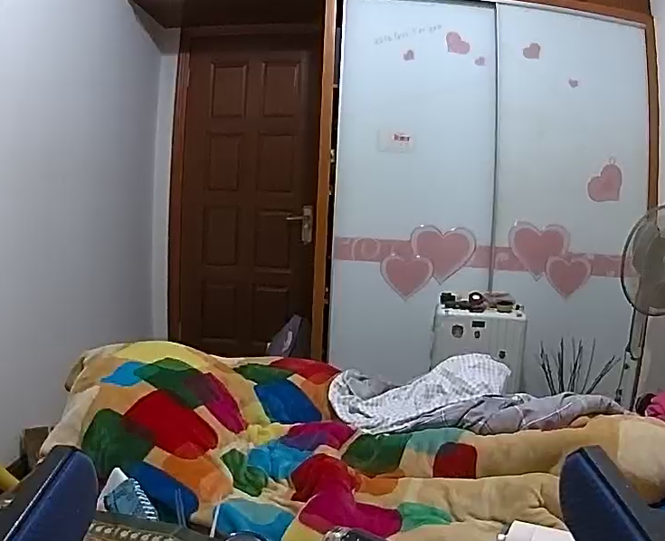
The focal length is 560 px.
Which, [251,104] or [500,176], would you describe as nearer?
[500,176]

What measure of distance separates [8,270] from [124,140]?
1.120 metres

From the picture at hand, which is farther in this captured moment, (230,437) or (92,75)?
(92,75)

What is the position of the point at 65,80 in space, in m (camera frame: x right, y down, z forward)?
(-1.047, -0.759, 1.929)

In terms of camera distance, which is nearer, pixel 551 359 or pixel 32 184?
pixel 32 184

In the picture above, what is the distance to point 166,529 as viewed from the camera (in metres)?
0.715

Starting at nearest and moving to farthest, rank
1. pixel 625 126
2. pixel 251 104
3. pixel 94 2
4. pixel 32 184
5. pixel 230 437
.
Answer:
1. pixel 230 437
2. pixel 32 184
3. pixel 94 2
4. pixel 625 126
5. pixel 251 104

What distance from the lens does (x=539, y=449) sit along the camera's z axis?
90.5 cm

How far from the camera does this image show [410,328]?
2.404m

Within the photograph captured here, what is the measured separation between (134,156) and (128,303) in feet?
2.484

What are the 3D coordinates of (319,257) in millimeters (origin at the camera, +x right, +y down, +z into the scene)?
(-54, -54, 2372)

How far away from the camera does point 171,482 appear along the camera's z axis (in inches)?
31.82

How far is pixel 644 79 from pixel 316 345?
1.973 m

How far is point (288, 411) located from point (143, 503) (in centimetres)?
48.8

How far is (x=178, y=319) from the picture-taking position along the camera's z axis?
3.099m

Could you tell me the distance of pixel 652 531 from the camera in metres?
0.076

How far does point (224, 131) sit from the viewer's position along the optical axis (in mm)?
2979

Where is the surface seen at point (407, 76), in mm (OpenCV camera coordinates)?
(326, -843, 2309)

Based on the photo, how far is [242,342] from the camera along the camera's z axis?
307.7cm

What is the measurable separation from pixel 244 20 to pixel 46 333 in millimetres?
1946

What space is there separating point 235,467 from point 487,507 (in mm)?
451

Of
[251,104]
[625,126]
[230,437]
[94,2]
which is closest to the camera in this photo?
[230,437]

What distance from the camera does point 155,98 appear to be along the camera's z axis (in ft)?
9.538
